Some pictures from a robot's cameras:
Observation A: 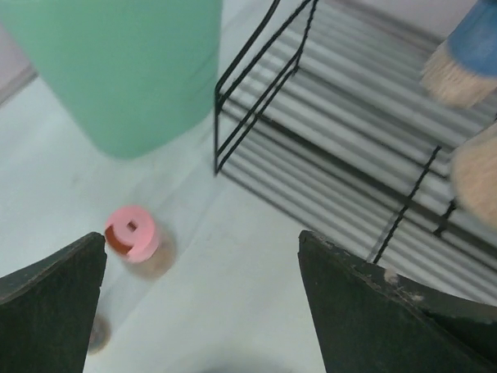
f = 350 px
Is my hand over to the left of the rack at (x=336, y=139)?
yes

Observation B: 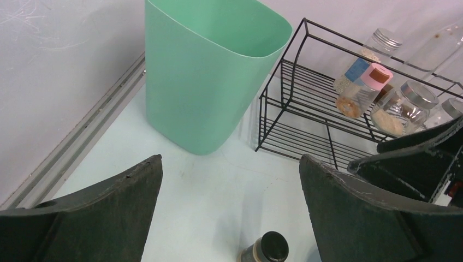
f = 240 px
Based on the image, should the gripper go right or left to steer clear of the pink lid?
left

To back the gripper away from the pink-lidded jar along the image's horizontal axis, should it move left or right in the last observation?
left

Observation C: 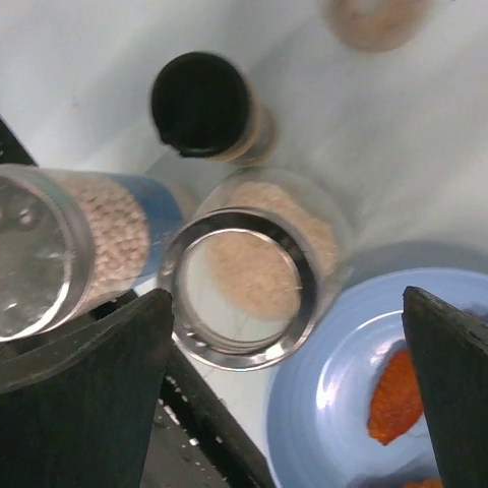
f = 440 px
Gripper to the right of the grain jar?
yes

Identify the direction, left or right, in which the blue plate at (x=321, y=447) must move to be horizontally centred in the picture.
left

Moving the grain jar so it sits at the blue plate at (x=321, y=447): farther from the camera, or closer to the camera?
farther

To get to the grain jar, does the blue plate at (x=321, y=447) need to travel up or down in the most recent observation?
up

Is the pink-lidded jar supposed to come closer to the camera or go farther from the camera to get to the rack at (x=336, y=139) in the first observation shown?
farther

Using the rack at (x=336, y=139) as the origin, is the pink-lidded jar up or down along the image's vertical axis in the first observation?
down

